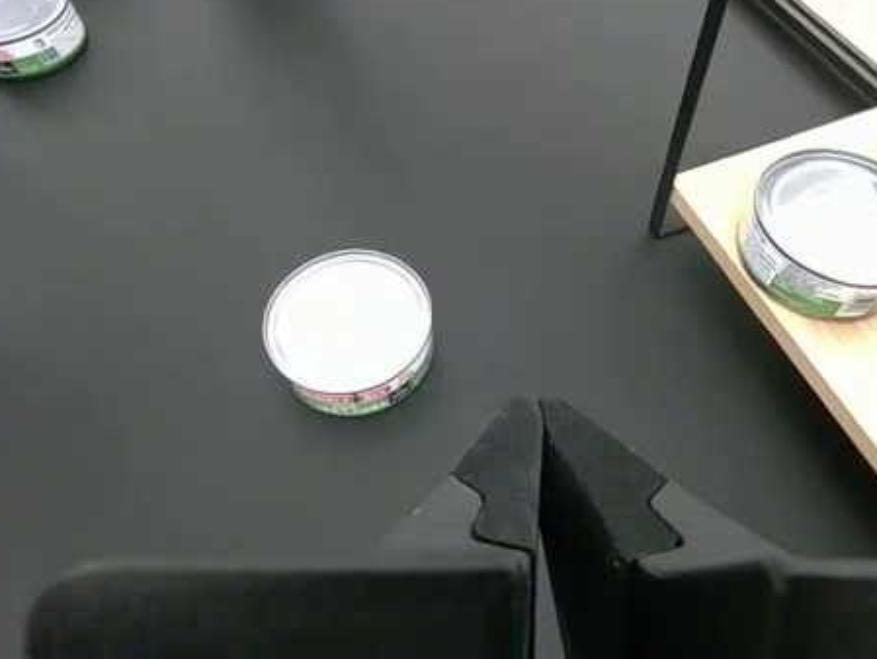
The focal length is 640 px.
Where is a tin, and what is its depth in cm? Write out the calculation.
Position in the image: (346, 325)
Edge pixels: (264, 332), (432, 332)
Span in pixels = 432 − 264 = 168 px
Real span ≈ 8.5 cm
Depth = focal length × real span ÷ span in pixels = 640 × 8.5 ÷ 168 = 32.4 cm
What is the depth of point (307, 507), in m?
0.307
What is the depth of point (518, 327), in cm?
36.1
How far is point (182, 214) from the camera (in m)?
0.405
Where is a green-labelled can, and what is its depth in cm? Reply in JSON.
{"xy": [840, 239], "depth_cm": 29.7}
